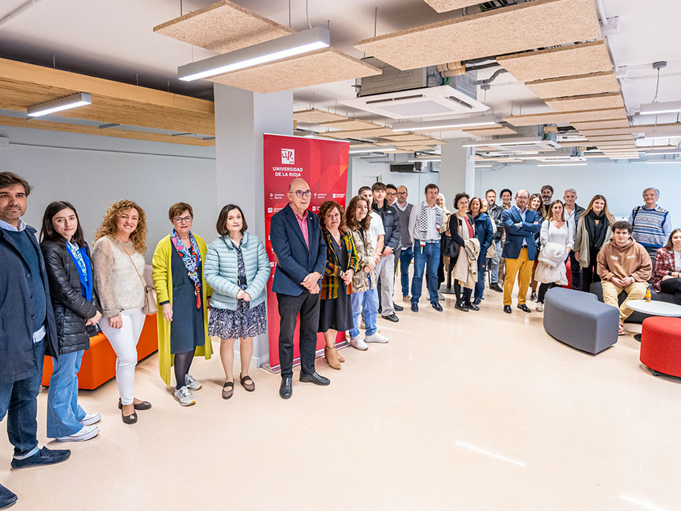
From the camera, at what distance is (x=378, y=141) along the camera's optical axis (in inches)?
406

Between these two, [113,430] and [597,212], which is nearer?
[113,430]

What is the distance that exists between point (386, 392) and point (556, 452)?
141 cm

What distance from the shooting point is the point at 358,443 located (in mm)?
3090

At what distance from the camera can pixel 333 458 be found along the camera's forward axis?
115 inches

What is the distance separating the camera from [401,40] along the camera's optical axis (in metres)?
3.09

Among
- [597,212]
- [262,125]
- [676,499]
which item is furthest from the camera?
[597,212]

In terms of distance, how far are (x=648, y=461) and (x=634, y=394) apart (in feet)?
3.77

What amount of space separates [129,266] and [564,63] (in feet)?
12.6

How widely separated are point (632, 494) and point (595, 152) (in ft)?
39.4

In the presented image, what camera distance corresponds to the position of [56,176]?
25.3ft

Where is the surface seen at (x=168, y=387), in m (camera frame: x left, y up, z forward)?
(1.52, -1.17, 4.04)

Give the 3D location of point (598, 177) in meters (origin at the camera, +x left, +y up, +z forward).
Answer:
(-9.02, 2.71, 15.09)

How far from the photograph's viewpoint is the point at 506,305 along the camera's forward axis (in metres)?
6.65

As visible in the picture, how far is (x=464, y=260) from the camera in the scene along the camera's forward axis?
21.1 feet

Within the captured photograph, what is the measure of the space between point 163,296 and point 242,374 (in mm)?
1040

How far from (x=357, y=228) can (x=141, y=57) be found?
3.02 meters

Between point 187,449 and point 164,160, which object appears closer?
point 187,449

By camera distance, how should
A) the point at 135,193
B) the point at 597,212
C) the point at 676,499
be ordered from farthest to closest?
1. the point at 135,193
2. the point at 597,212
3. the point at 676,499

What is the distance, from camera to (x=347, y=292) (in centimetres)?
421

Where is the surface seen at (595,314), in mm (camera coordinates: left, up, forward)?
(-2788, -640, 4716)

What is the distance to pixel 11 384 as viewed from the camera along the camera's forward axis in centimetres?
257

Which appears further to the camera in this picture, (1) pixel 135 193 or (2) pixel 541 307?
(1) pixel 135 193
